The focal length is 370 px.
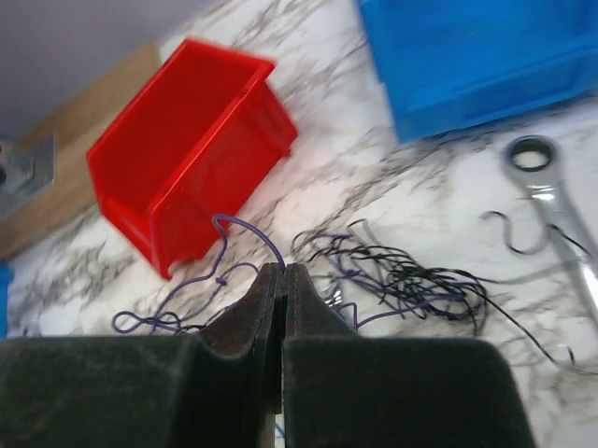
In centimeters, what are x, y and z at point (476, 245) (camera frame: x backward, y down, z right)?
(-23.2, 1.2, 11.1)

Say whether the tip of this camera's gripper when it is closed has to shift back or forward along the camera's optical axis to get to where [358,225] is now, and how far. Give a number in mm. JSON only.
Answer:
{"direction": "forward", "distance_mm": 121}

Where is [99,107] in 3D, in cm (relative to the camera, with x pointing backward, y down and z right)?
(-47.3, -15.4, -26.3)

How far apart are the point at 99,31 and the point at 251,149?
1.210ft

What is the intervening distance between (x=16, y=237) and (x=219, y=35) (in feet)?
1.128

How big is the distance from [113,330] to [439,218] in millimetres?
284

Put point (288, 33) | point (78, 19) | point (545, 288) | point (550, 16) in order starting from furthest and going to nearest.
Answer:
point (78, 19) → point (288, 33) → point (550, 16) → point (545, 288)

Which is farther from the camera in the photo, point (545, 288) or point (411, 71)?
point (411, 71)

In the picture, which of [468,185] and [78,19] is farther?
[78,19]

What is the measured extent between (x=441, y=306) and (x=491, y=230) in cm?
5.9

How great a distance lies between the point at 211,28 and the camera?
0.477 m

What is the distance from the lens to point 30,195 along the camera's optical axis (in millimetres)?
442

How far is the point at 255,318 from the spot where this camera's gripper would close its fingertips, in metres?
0.060

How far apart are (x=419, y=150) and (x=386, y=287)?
10.9cm

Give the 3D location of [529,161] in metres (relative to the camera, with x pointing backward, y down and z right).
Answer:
(-0.237, -0.042, 0.148)

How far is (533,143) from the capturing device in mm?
236

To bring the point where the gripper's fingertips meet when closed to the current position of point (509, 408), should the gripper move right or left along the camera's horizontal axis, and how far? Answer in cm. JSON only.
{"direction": "right", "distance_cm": 2.3}

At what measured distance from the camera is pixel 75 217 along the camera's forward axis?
410 millimetres

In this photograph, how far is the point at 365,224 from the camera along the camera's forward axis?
10.57 inches

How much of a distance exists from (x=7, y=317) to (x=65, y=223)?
0.113 m

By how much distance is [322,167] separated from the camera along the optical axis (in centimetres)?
30.6

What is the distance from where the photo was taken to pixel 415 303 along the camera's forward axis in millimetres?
231

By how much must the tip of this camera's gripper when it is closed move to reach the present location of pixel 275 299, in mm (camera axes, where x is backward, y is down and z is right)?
(46, 1, -1)

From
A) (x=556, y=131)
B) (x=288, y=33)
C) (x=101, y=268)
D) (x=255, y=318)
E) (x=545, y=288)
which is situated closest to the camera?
(x=255, y=318)

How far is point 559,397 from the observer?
0.605ft

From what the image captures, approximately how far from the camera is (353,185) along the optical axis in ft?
0.941

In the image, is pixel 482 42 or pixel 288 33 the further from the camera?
pixel 288 33
